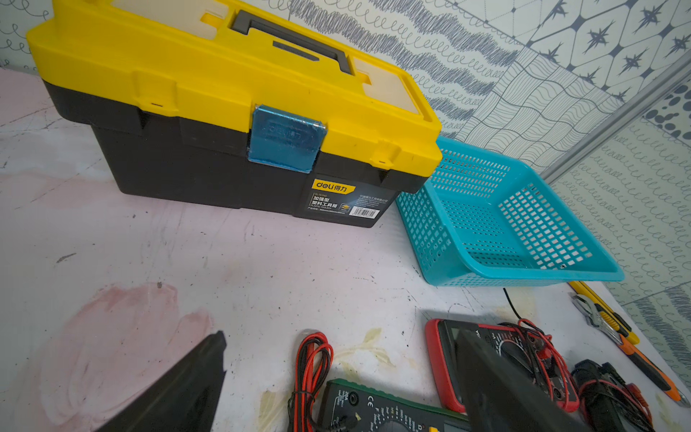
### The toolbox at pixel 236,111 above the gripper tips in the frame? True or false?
True.

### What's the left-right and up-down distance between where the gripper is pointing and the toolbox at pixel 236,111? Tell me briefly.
Slide 3.5 inches left and 2.6 inches up.

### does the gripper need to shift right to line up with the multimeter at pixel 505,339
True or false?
True.

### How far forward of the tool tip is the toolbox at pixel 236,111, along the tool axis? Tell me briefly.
Approx. 6.1 inches.

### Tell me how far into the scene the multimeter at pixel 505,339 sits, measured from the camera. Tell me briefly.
About 12.1 inches.

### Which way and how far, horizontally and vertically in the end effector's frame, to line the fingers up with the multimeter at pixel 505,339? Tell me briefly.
You'd move 8.2 inches right and 7.4 inches down.

